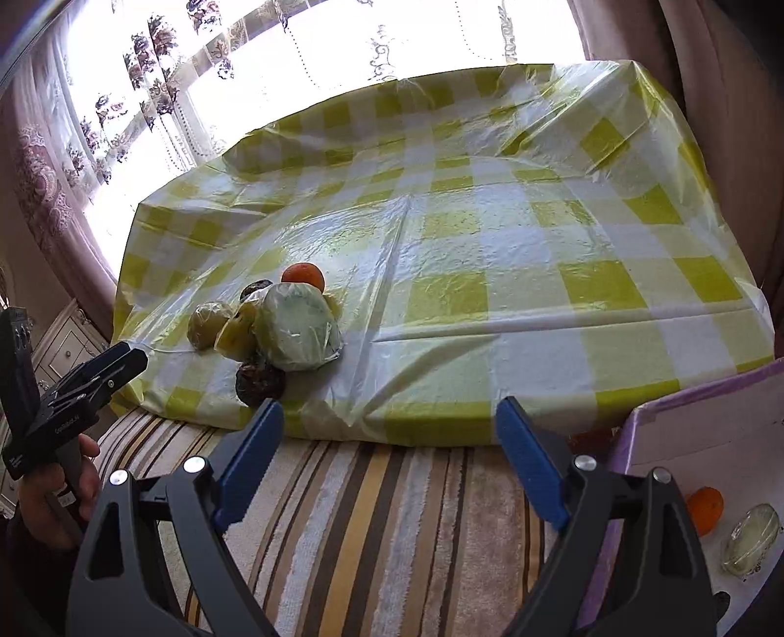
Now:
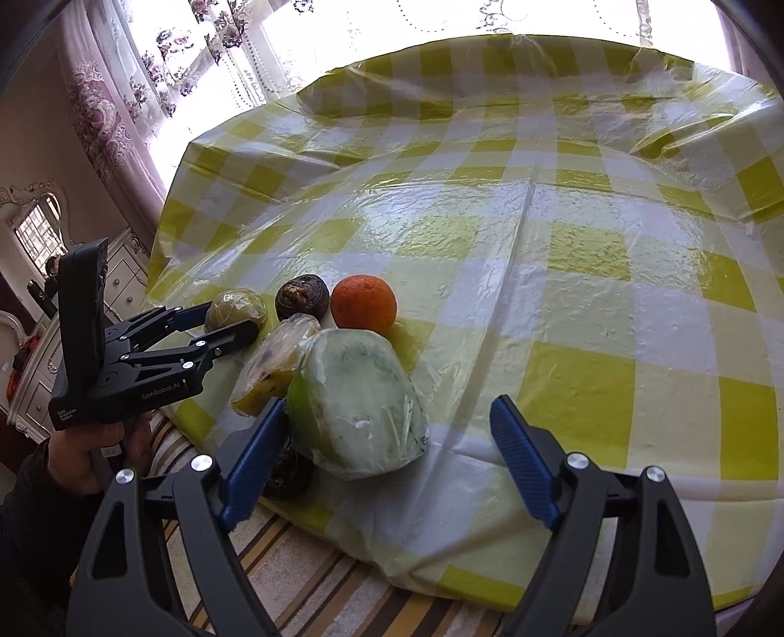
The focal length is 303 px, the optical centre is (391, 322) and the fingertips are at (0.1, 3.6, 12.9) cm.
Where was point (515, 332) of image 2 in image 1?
[401, 277]
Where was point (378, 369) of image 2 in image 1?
[309, 306]
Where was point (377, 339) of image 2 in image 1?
[309, 288]
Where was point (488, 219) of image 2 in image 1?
[380, 224]
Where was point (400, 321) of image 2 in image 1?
[328, 292]
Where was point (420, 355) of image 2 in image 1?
[343, 304]
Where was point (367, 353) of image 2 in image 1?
[302, 296]
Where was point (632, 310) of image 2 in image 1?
[481, 247]
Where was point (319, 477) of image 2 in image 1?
[290, 386]
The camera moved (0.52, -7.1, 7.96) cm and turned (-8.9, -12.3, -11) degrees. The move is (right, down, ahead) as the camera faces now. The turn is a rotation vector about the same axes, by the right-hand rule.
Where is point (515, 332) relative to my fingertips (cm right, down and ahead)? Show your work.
Match in image 1: (401, 277)
Lens distortion: small
With the camera's turn undone = (401, 277) rotated by (8.9, 12.3, 11) degrees = (483, 235)
Disparity in y = 235 - 332 = -97 px
Pixels from centre = 235 - 322 = -87 px
Depth = (focal length * move down - pixels from centre * move ahead) / disparity = (303 * (-7.1) - (-87) * 7.96) / (-97) = (-2151.3 - (-692.52)) / (-97) = -1458.78 / (-97) = 15.0 cm
Right of the camera ~ 6.6 cm
Down from the camera ~ 0.5 cm
From the fingertips = (right, down, depth) - fingertips = (6.6, 0.5, 15.0) - (0.1, 3.6, 12.9) = (6.5, -3.1, 2.1) cm
Between the fingers? no
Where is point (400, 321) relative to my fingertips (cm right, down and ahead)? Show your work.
Match in image 1: (328, 292)
Lens distortion: small
With the camera's turn undone = (328, 292) rotated by (8.9, 12.3, 11) degrees = (404, 239)
Disparity in y = 239 - 321 = -82 px
Pixels from centre = 239 - 322 = -83 px
Depth = (focal length * move down - pixels from centre * move ahead) / disparity = (303 * (-7.1) - (-83) * 7.96) / (-82) = (-2151.3 - (-660.68)) / (-82) = -1490.62 / (-82) = 18.2 cm
Right of the camera = (x - centre x) * depth / focal length = (400 - 391) * 18.2 / 303 = 0.5 cm
Down from the camera = (y - centre y) * depth / focal length = (321 - 322) * 18.2 / 303 = -0.1 cm
From the fingertips = (right, down, depth) - fingertips = (0.5, -0.1, 18.2) - (0.1, 3.6, 12.9) = (0.4, -3.7, 5.3) cm
Between the fingers? no
